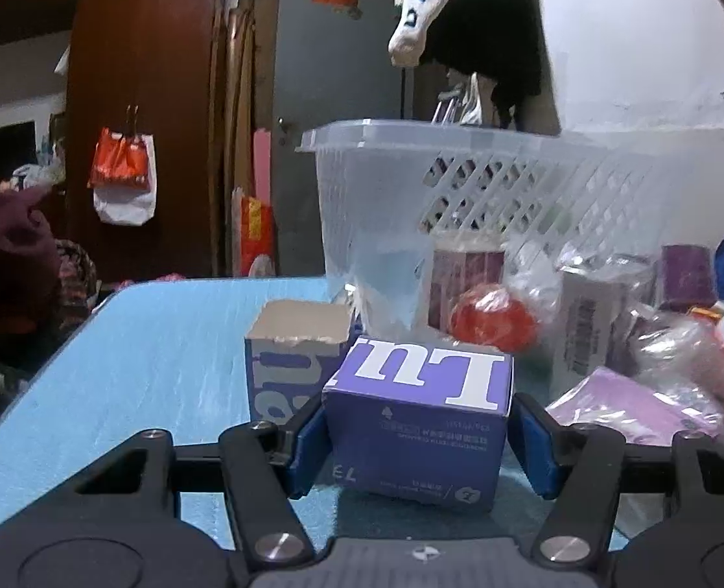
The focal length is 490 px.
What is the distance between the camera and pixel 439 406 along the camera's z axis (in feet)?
0.397

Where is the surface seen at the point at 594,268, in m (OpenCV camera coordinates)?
(0.100, -0.011, 0.193)

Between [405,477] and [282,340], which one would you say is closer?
[405,477]

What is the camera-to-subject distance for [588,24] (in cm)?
105.4

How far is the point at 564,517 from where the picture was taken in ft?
0.213

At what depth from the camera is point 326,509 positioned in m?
0.153

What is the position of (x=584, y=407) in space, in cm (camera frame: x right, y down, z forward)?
(7.5, 3.9, 15.0)

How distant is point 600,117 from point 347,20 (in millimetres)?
1903

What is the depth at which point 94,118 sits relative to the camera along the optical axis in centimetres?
202.7

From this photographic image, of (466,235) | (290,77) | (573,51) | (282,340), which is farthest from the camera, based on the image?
(290,77)

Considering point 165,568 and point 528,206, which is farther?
point 528,206

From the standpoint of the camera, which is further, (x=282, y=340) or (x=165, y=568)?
(x=282, y=340)

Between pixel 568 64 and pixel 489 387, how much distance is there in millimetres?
1354

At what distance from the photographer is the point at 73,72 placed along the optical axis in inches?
76.00

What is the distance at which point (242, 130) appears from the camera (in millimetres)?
2523

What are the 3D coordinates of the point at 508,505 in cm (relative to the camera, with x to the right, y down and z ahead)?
(4.9, 7.4, 15.1)

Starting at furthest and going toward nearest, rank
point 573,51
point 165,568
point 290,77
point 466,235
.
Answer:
point 290,77 → point 573,51 → point 466,235 → point 165,568

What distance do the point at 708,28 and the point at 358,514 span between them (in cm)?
106.5

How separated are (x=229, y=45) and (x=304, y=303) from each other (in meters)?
2.716

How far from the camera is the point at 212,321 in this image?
0.324 metres

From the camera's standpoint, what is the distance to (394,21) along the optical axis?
8.273ft

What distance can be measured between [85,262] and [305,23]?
6.781 feet

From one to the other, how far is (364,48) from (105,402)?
2.744 meters
